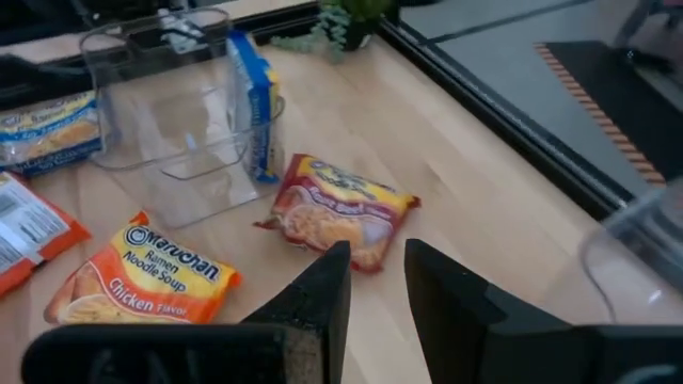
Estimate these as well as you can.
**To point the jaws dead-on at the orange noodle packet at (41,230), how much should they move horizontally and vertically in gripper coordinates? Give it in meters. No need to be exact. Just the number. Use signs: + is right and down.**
(-0.30, 0.09)

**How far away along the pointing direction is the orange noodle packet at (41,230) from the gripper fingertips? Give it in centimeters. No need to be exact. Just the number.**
19

